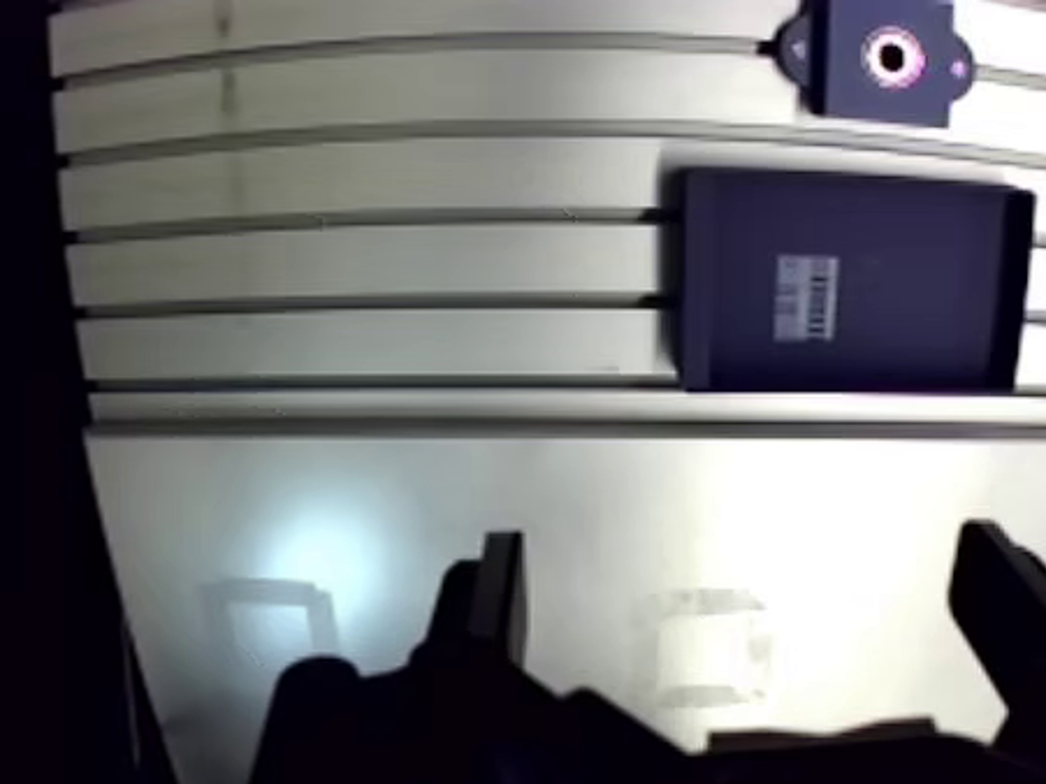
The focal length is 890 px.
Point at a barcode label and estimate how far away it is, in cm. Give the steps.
Position in the image: (810, 293)
Edge pixels: (805, 256), (805, 342)
Apparent size = 342 − 256 = 86 px
True size ≈ 5.1 cm
Distance from the camera = focal length × true size / apparent size = 890 × 5.1 / 86 = 52.8 cm
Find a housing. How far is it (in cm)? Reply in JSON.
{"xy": [875, 52], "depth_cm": 43.1}
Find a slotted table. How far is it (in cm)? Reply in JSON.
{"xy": [374, 253], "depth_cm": 49.6}
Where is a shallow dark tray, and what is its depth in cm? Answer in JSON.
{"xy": [931, 279], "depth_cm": 49.9}
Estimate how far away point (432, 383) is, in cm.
53.1
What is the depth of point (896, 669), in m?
0.61
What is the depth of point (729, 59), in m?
0.46
